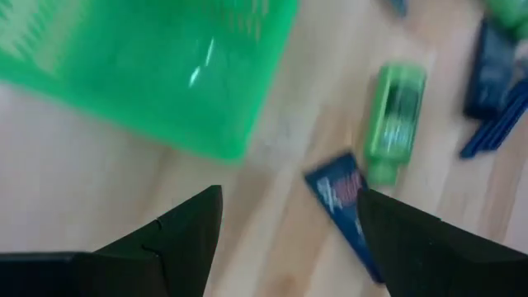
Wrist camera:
Prompt: If every pixel's y were replaced by height minus y, which side would the green bottle at (x=396, y=115) land on, left or right?
Response: right

Prompt: Starting at the middle of the photo, does the path to the green bottle at (x=396, y=115) head away from or towards the left border?
Response: away from

